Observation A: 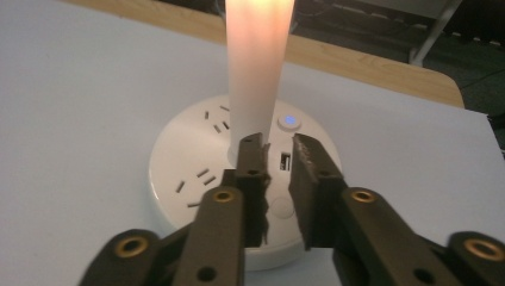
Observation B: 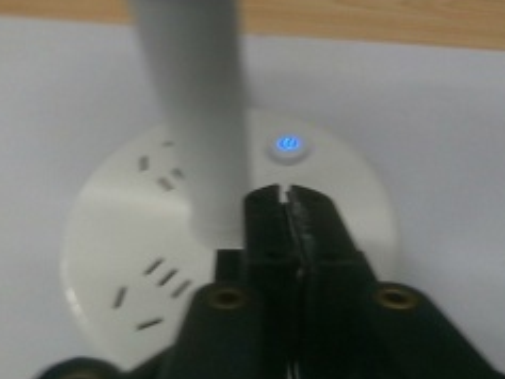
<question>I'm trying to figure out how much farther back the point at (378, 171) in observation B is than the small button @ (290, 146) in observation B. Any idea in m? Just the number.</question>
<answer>0.032</answer>
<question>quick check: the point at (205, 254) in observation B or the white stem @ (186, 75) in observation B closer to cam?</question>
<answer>white stem @ (186, 75) in observation B</answer>
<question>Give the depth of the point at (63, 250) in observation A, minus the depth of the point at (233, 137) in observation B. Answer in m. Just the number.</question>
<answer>0.022</answer>
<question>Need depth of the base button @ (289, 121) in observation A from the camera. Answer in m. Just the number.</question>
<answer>0.177</answer>
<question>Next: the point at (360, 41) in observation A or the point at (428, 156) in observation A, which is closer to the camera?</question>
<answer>point at (428, 156) in observation A</answer>
